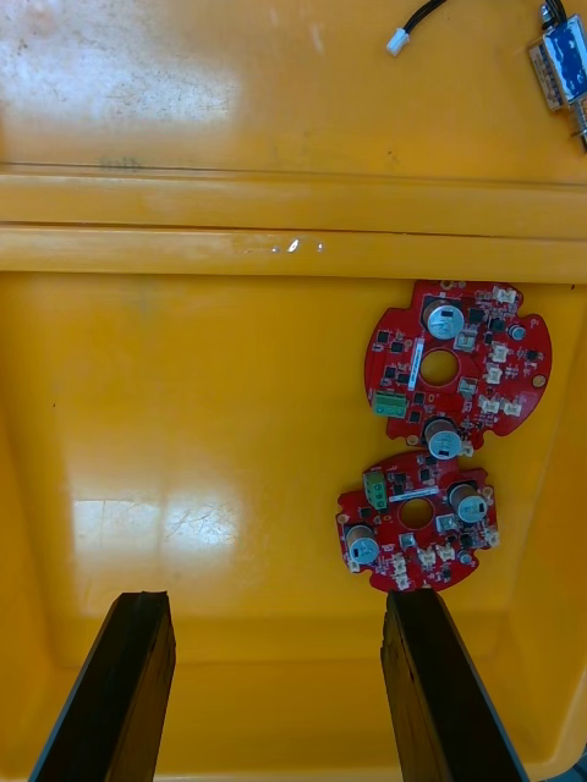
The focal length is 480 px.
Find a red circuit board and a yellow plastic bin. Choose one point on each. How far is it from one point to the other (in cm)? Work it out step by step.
Red circuit board: pixel (445, 550), depth: about 27.8 cm
Yellow plastic bin: pixel (164, 370), depth: about 24.7 cm
Difference in the image plane: about 18.7 cm
Depth difference = 27.8 - 24.7 = 3.1 cm
Straight-line distance = sqrt(difference in the image plane^2 + depth difference^2) = sqrt(18.7^2 + 3.1^2) = 19.0 cm
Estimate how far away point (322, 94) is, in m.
0.204
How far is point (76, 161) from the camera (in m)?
0.210
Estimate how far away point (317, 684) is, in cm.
31.6
